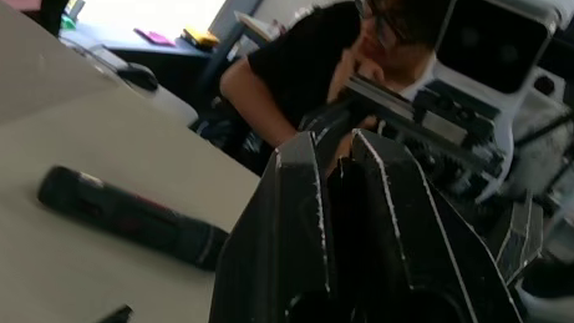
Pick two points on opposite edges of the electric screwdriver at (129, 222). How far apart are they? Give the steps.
Real span ~ 3.2 cm
Edge pixels: (124, 236), (139, 197)
Span in the image = sqrt((139 - 124)**2 + (236 - 197)**2) = 42 px
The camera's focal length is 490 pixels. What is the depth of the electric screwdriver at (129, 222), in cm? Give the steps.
Distance from the camera = focal length * real span / span in the image = 490 * 3.2 / 42 = 37.3 cm
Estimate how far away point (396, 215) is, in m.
0.07
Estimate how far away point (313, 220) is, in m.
0.06
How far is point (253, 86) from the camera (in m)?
1.06
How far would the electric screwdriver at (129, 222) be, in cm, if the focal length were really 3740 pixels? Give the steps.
Distance from the camera = focal length * real span / span in the image = 3740 * 3.2 / 42 = 285.0 cm
